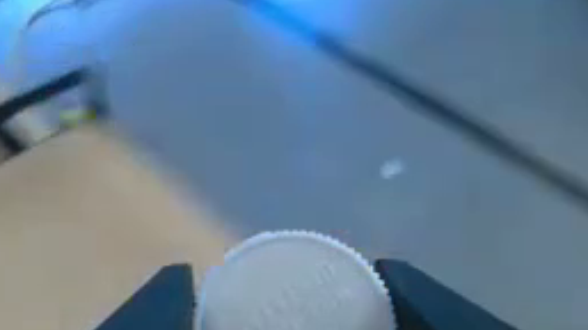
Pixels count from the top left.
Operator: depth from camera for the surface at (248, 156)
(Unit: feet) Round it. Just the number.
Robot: 6
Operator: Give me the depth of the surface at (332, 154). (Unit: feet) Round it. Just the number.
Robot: 6
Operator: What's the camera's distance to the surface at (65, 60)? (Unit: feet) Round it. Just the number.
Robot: 7
